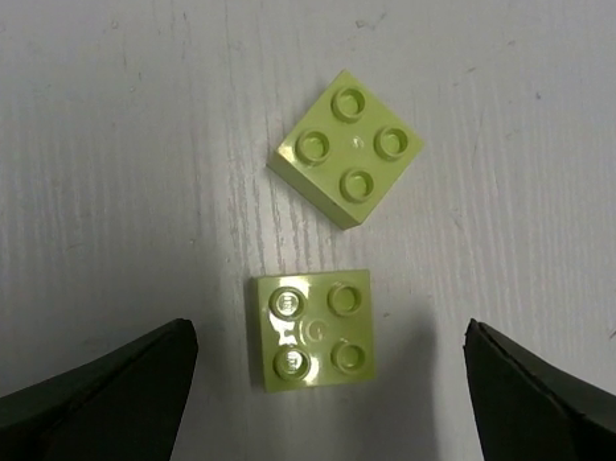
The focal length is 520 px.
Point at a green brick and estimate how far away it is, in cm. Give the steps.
Location: (348, 149)
Edges: (305, 116), (389, 188)
Size in the image = √((389 − 305)² + (188 − 116)²) = 111 px
Physical size ≈ 3.0 cm
Distance = focal length × physical size ÷ size in the image = 520 × 3.0 ÷ 111 = 14.1 cm
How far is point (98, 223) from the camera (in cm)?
14.4
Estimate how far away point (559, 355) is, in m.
0.184
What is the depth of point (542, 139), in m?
0.181
